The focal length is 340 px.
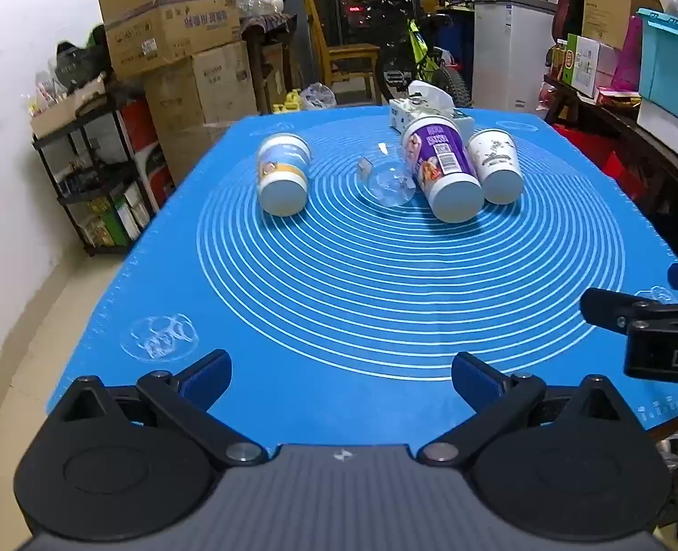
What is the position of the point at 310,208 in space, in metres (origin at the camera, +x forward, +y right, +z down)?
(0.369, -0.032, -0.075)

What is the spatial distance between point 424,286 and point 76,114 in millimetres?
1064

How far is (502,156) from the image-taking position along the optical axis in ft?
1.06

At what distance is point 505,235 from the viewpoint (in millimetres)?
309

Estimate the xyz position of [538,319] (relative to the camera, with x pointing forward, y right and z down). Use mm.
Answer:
(232, 158, 35)

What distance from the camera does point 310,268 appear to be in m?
0.30

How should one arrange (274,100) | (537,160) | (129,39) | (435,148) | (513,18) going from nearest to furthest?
(435,148) < (537,160) < (129,39) < (513,18) < (274,100)

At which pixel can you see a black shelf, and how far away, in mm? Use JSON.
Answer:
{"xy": [100, 178], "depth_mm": 865}

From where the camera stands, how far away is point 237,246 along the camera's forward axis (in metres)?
0.33

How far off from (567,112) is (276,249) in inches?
57.29

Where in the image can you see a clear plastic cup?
(390, 184)

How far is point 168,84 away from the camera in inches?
34.28

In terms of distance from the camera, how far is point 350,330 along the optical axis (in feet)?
0.81

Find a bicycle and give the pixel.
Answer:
(415, 56)

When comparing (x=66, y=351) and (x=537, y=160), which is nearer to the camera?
(x=537, y=160)

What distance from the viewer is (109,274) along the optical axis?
40.67 inches

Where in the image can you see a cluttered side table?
(636, 115)

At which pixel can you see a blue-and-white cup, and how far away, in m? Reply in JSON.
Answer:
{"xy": [283, 174], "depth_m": 0.331}

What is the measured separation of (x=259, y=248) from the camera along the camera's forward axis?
326 mm

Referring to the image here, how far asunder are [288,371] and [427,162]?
0.24m

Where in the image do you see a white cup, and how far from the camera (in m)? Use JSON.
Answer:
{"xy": [496, 165], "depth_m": 0.320}

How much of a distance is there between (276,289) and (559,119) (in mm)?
1399

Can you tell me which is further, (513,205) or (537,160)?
(537,160)
